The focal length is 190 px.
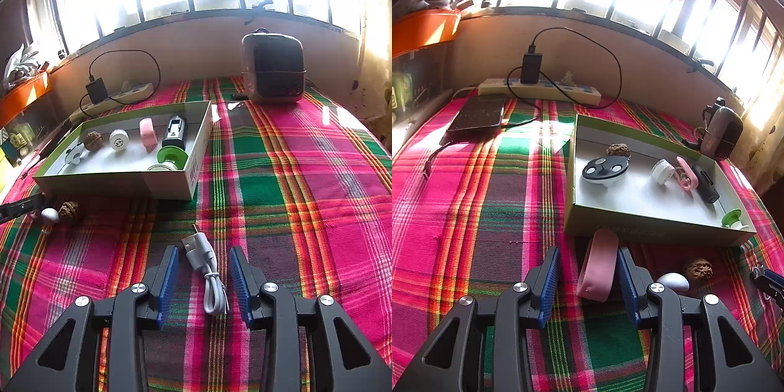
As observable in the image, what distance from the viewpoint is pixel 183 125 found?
23.0 cm

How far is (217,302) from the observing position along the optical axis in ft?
0.326

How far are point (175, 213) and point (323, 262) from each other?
126 mm

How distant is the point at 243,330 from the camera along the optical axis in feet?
0.304

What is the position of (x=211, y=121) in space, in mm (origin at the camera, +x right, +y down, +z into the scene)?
(21, -102, 245)

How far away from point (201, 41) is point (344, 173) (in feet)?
1.595

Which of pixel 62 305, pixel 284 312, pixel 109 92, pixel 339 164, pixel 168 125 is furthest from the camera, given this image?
pixel 109 92

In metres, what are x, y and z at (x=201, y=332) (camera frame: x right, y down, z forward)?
(0.002, 0.084, 0.096)

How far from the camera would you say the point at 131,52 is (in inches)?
16.44

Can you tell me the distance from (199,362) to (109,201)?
0.170 m

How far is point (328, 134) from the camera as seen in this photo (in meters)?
0.213

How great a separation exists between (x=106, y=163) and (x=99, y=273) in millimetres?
157

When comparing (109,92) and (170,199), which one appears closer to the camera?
(170,199)

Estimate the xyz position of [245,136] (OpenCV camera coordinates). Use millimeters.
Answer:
(62, -75, 227)

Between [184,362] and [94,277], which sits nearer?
[184,362]

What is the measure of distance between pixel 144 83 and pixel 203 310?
23.16 inches

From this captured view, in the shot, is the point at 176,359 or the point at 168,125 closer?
the point at 176,359

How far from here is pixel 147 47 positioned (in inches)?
16.10

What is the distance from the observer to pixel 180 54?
1.402 feet

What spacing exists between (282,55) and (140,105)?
0.310 meters

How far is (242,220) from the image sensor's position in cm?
14.8

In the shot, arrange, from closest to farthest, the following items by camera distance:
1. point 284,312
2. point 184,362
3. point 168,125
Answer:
point 284,312
point 184,362
point 168,125

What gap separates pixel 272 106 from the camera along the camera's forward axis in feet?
0.944
